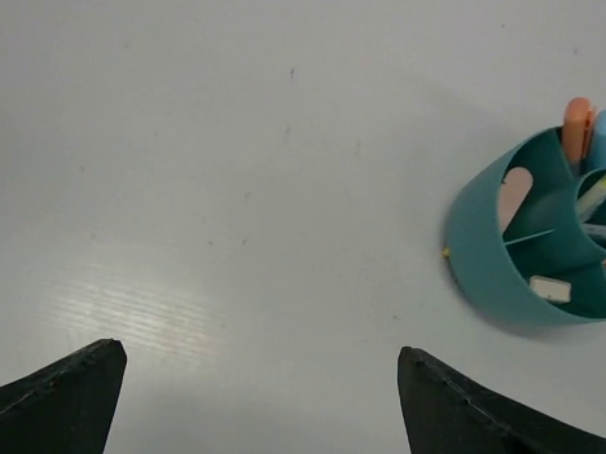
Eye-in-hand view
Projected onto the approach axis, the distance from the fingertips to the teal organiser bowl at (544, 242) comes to 18.7 cm.
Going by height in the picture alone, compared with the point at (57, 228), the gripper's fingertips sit lower.
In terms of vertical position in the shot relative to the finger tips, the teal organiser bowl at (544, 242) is further up.
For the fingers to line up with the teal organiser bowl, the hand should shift 20.0 cm to the right.
